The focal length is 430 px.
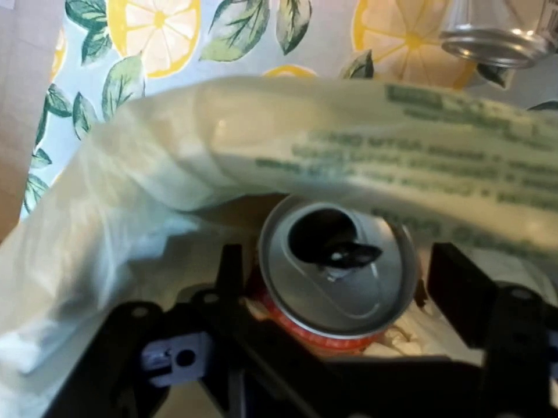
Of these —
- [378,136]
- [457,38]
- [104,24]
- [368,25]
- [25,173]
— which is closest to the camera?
[378,136]

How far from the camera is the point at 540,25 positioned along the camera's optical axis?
0.200 metres

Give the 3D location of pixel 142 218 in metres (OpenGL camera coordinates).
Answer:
(-0.030, -0.002, -0.092)

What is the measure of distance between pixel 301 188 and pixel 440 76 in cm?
21.3

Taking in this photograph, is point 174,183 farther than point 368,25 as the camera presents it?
No

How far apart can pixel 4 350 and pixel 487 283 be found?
13.0 cm

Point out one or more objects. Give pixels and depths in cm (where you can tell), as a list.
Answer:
- drink can (344, 305)
- pale green bag (246, 133): 8.3 cm

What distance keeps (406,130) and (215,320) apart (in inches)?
2.55

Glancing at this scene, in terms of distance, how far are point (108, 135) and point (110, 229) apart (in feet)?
0.066

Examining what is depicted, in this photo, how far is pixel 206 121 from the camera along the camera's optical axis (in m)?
0.085

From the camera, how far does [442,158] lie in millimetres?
77

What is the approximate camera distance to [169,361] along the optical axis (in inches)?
4.41

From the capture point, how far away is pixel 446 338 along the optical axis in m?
0.245

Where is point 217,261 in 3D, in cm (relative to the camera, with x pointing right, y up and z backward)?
(-2.2, -1.9, -14.9)

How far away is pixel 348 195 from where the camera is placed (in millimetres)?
80

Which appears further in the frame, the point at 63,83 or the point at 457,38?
the point at 63,83

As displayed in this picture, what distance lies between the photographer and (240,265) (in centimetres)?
14.1

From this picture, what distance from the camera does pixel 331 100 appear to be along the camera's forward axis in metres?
0.084
